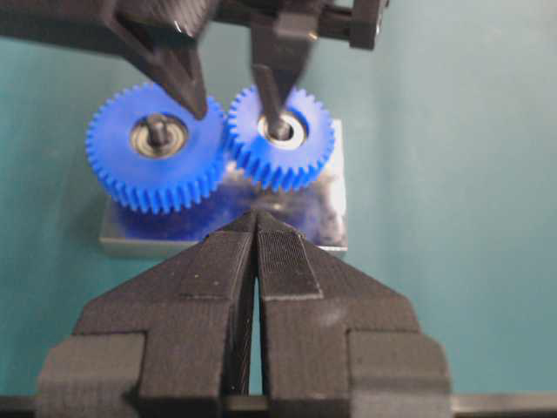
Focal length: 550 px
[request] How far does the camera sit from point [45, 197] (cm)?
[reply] 33.4 cm
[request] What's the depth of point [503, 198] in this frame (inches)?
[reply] 13.4 in
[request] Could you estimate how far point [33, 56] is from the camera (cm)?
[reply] 39.6 cm
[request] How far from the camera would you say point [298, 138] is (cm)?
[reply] 27.4 cm
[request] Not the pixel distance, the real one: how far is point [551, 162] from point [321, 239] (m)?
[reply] 0.170 m
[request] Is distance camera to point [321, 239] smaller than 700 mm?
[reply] Yes
